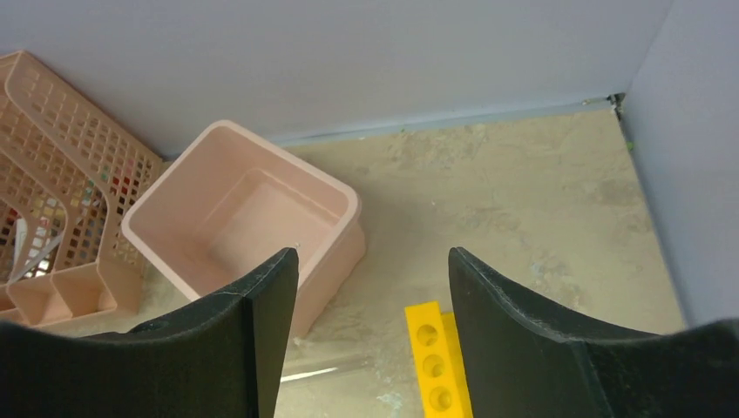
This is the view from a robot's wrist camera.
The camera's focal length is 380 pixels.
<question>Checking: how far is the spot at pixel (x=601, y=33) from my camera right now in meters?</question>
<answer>0.506</answer>
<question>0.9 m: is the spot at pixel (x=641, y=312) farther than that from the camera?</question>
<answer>no</answer>
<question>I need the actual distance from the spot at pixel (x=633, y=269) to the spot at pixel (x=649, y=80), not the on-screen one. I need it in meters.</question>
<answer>0.269</answer>
